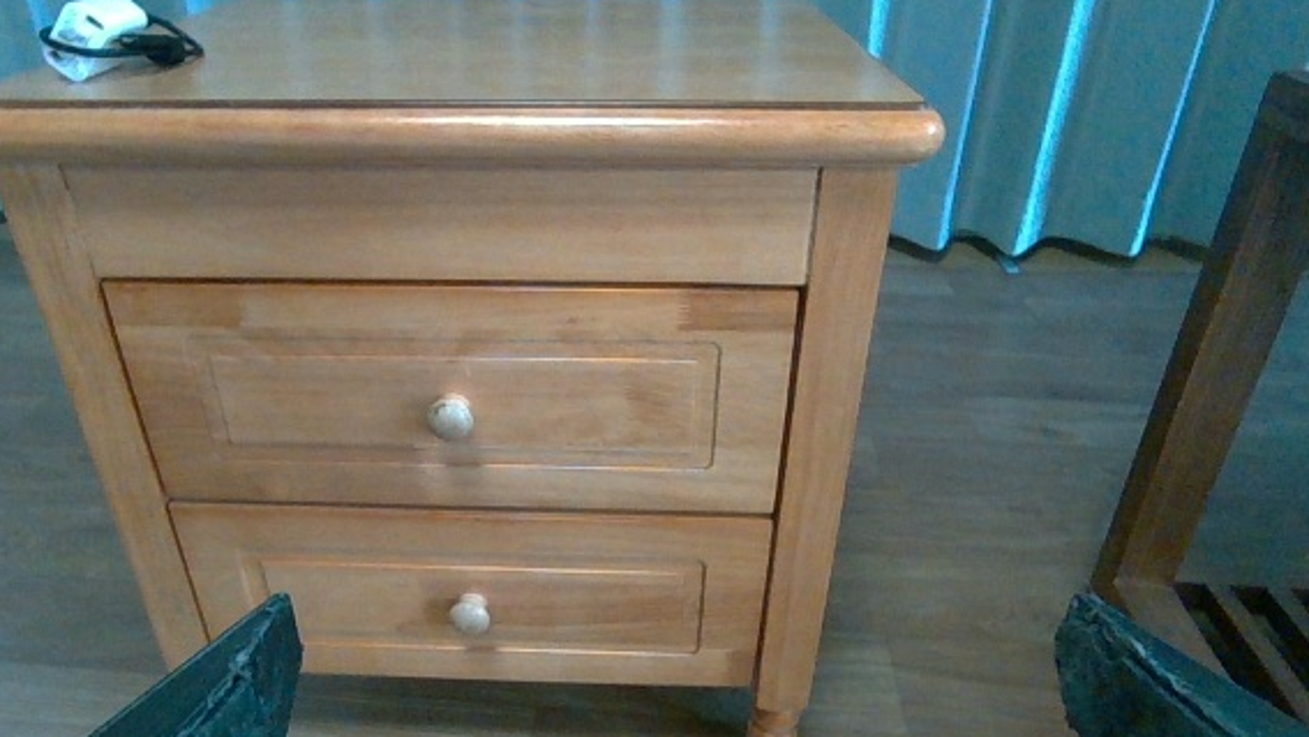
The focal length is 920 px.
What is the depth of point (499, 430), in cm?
52.0
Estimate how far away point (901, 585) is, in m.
0.856
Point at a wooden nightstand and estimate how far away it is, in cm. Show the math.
Pixel: (458, 308)
Opposite edges: (16, 242), (857, 403)
Apparent size = sqrt((857 - 16)^2 + (403 - 242)^2) = 856 px
Real size ≈ 45.1 cm
Depth = focal length * real size / apparent size = 920 * 45.1 / 856 = 48.5 cm
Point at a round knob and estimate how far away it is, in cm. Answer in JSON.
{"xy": [469, 613], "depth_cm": 57.5}
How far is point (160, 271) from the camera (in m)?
0.479
